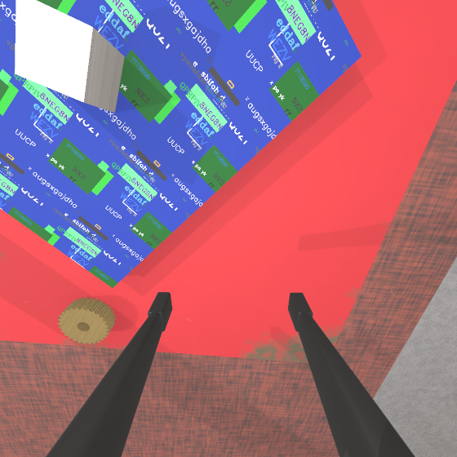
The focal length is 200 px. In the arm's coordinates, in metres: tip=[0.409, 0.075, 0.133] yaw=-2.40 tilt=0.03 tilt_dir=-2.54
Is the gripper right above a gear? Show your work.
Gear: at (90, 315)
Where the gripper would land: (227, 255)
Gap right in the image ≈ -0.106 m
Gap up in the image ≈ -0.043 m
Image right, in the arm's axes = (cos(yaw), sin(yaw)) = (cos(-2.40), sin(-2.40)) = (-0.737, -0.675)
Image up, in the arm's axes = (-sin(yaw), cos(yaw)) = (0.675, -0.737)
Move = gap right × image right + gap up × image up = -0.106 × (-0.737, -0.675) + (-0.043) × (0.675, -0.737) = (0.049, 0.103) m
Goal = tip + move = (0.409, 0.075) + (0.049, 0.103) = (0.458, 0.178) m
Length of the move = √(0.049² + 0.103²) = 0.114 m
Lined up (within 0.02 m)? 0.114 ≥ 0.02, so no
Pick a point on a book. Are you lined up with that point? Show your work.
Book: at (162, 120)
Where the gripper would land: (227, 255)
Gap right in the image ≈ -0.034 m
Gap up in the image ≈ 0.088 m
Image right, in the arm's axes = (cos(yaw), sin(yaw)) = (cos(-2.40), sin(-2.40)) = (-0.737, -0.675)
Image up, in the arm's axes = (-sin(yaw), cos(yaw)) = (0.675, -0.737)
Move = gap right × image right + gap up × image up = -0.034 × (-0.737, -0.675) + 0.088 × (0.675, -0.737) = (0.084, -0.042) m
Goal = tip + move = (0.409, 0.075) + (0.084, -0.042) = (0.493, 0.033) m
Length of the move = √(0.084² + (-0.042)²) = 0.094 m
Lined up (within 0.02 m)? 0.094 ≥ 0.02, so no
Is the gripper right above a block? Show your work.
Block: at (66, 55)
Where the gripper would land: (227, 255)
Gap right in the image ≈ -0.062 m
Gap up in the image ≈ 0.107 m
Image right, in the arm's axes = (cos(yaw), sin(yaw)) = (cos(-2.40), sin(-2.40)) = (-0.737, -0.675)
Image up, in the arm's axes = (-sin(yaw), cos(yaw)) = (0.675, -0.737)
Move = gap right × image right + gap up × image up = -0.062 × (-0.737, -0.675) + 0.107 × (0.675, -0.737) = (0.118, -0.037) m
Goal = tip + move = (0.409, 0.075) + (0.118, -0.037) = (0.527, 0.038) m
Length of the move = √(0.118² + (-0.037)²) = 0.124 m
Lined up (within 0.02 m)? 0.124 ≥ 0.02, so no
